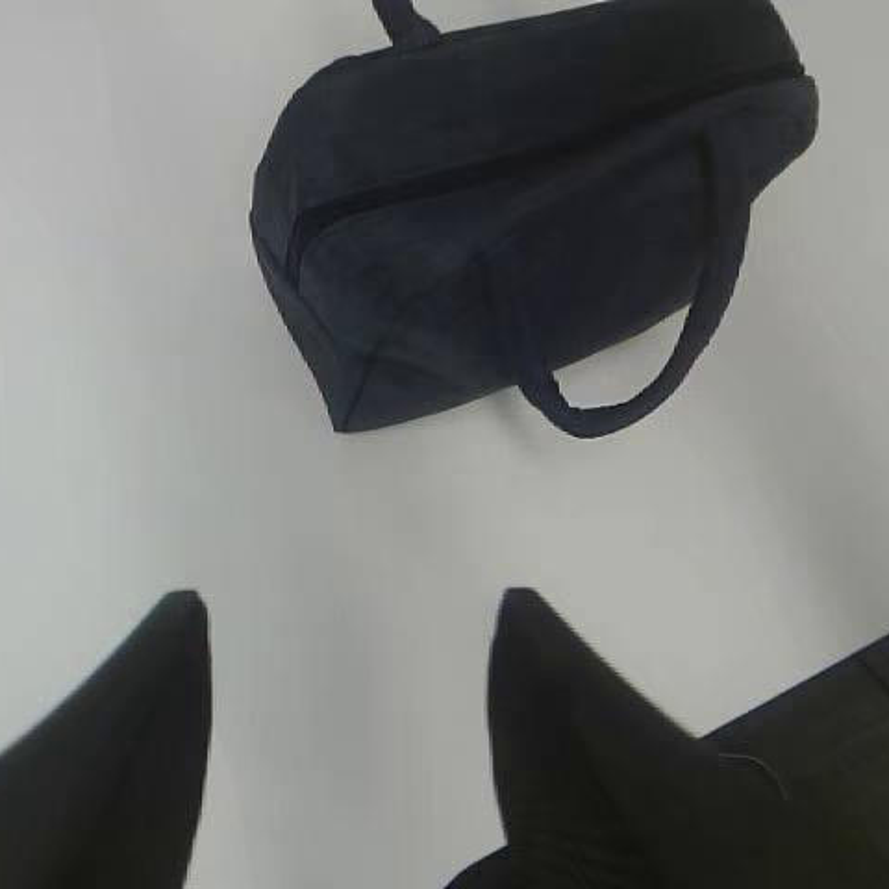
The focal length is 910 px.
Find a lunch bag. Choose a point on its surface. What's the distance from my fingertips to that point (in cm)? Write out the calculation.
Where the fingertips would meet: at (354, 684), depth: about 12.0 cm
Lunch bag: at (521, 225), depth: about 33.9 cm
Forward = object depth - fingertip depth = 33.9 - 12.0 = 21.9 cm
Right of the fingertips: about 6.7 cm
Down from the fingertips: about -10.6 cm
Total distance = sqrt(forward^2 + right^2 + down^2) = sqrt(21.9^2 + 6.7^2 + (-10.6)^2) = 25.2 cm
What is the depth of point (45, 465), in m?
0.483
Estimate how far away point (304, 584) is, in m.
0.475
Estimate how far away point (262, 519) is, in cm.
48.3
